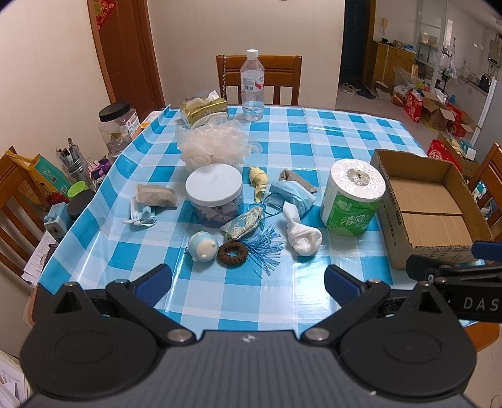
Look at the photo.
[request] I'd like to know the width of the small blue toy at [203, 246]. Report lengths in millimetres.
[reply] 47mm
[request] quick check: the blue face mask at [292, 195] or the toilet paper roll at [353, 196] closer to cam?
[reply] the toilet paper roll
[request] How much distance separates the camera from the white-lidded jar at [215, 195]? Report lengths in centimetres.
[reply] 36.8cm
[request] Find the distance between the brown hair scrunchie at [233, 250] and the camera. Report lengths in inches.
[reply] 14.7in
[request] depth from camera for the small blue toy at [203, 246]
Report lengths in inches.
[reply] 13.3in
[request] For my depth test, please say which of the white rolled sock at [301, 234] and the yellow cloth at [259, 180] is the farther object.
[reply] the yellow cloth
